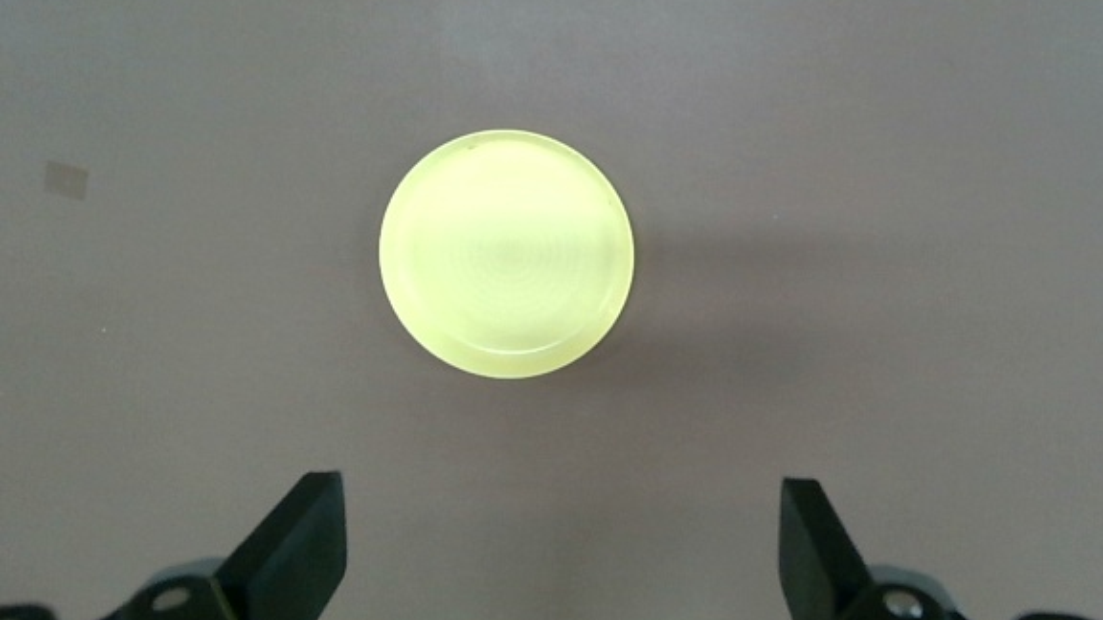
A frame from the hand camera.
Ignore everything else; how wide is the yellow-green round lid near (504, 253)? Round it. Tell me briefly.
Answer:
That'd be about 19cm.
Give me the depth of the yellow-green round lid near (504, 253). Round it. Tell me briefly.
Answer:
Its depth is about 56cm.
